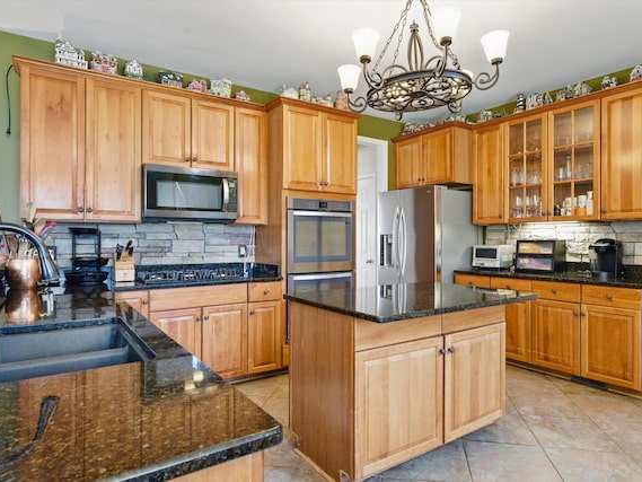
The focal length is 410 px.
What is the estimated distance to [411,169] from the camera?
491 centimetres

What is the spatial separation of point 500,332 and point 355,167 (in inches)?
87.3

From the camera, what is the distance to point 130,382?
0.89 metres

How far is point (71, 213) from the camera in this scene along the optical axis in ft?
10.2

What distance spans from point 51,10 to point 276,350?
9.81 feet

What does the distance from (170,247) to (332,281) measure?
151cm

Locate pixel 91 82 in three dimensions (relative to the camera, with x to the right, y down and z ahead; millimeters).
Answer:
(-1728, -1195, 3160)

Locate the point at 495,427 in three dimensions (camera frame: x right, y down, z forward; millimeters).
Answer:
(1131, 1202, 2599)

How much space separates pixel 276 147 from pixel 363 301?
212 centimetres

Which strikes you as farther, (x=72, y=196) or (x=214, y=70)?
(x=214, y=70)

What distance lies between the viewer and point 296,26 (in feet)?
9.60

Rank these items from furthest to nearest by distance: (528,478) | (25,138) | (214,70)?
(214,70), (25,138), (528,478)

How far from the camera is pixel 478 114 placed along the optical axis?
478 cm

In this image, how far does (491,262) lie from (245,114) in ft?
9.40

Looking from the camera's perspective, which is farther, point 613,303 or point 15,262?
point 613,303

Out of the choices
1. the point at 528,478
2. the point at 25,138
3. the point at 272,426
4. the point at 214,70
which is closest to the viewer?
the point at 272,426

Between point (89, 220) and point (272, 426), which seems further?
point (89, 220)

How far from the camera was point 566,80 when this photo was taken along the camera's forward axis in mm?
3850

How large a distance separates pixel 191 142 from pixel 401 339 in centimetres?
251

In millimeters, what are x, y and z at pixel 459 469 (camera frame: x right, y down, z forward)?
(739, 1211, 2145)

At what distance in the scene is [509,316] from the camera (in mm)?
3871

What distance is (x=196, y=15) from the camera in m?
2.80

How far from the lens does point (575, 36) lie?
3015 millimetres
